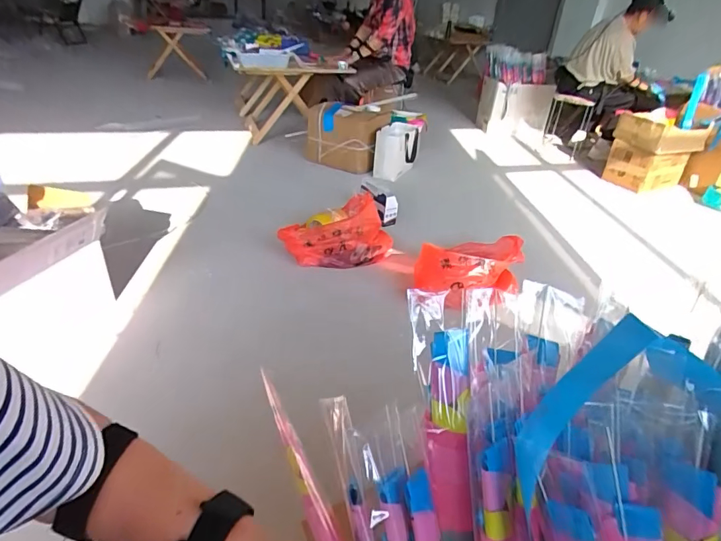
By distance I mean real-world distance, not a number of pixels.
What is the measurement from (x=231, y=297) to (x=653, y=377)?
1.338 metres

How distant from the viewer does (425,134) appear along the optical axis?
8.310 ft

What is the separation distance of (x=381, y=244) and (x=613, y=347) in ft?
4.637

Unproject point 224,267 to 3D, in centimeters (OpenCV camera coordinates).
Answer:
(-50.6, -1.1, 168.8)

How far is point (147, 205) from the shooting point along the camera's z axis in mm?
2146

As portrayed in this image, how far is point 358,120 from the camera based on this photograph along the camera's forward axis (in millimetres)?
2620

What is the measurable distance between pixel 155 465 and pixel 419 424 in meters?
0.301

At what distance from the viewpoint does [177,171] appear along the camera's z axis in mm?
2526

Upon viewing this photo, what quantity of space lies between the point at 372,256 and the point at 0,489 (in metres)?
1.595

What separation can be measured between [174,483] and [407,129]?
2425 mm

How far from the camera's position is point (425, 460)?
0.507 metres

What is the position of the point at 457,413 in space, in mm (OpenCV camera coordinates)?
(113, 166, 529)

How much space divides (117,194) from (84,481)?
221.1 centimetres

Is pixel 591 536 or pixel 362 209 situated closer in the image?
pixel 591 536

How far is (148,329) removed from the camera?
4.653 ft

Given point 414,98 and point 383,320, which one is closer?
point 383,320

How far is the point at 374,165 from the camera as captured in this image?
8.520 ft

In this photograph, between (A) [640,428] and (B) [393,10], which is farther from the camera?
(B) [393,10]

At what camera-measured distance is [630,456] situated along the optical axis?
463 mm

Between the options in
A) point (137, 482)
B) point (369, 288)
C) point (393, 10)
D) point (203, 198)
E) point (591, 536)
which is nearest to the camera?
point (137, 482)

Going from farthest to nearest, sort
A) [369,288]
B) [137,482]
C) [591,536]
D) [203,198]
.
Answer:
[203,198]
[369,288]
[591,536]
[137,482]

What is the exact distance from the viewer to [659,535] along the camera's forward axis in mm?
434

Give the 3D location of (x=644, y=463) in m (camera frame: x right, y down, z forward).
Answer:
(0.284, 0.193, 0.453)
